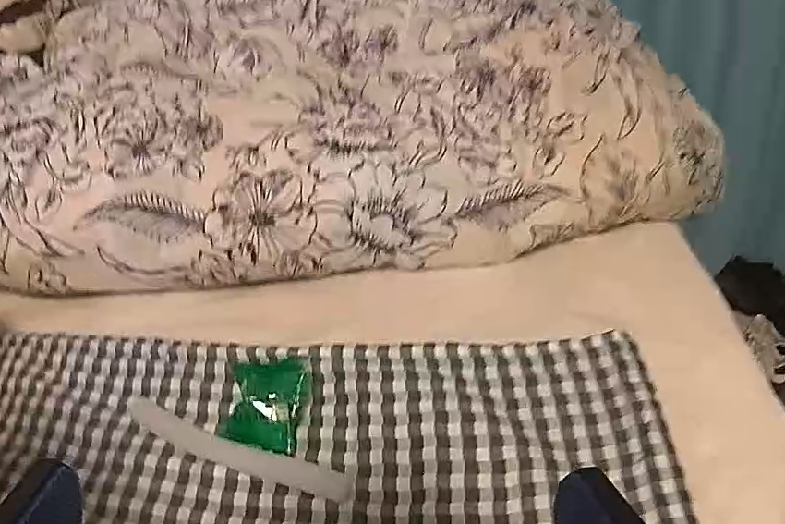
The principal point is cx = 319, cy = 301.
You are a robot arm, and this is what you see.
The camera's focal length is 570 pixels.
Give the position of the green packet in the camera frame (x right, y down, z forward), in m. [-0.035, 0.063, 0.413]
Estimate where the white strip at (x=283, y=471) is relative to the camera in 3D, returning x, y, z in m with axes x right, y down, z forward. [-0.026, 0.118, 0.385]
